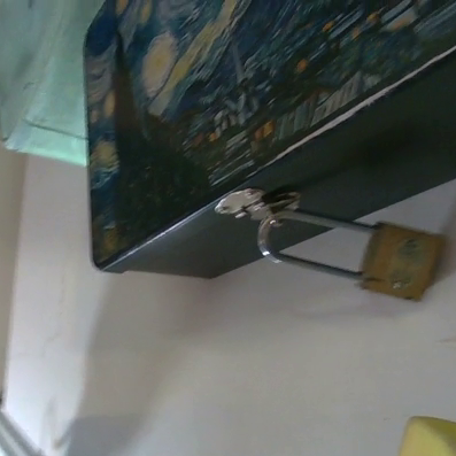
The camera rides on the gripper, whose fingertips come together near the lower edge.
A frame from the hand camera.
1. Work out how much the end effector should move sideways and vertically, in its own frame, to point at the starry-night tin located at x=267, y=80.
0.032 metres right, then 0.062 metres up
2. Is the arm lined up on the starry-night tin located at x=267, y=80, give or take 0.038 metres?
no
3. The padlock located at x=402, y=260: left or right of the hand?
right
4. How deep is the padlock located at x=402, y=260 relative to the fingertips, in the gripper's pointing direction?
about 0.101 metres
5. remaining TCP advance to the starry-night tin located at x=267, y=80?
about 0.109 metres
